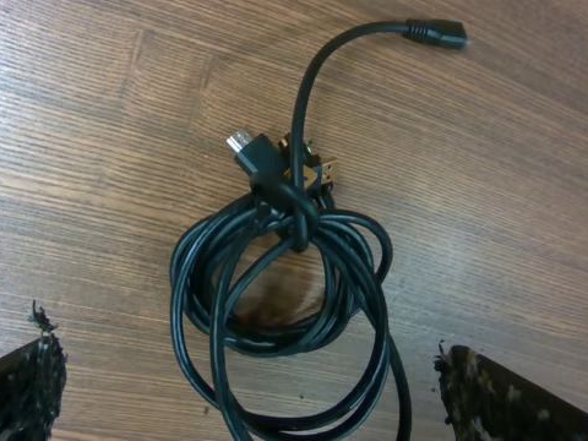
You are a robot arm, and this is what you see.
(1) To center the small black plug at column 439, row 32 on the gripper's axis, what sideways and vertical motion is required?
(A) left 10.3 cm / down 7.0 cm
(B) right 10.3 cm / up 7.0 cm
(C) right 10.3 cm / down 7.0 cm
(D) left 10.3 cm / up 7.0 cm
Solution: B
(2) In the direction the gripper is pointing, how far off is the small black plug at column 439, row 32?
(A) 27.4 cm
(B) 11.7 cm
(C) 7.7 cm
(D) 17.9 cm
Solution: D
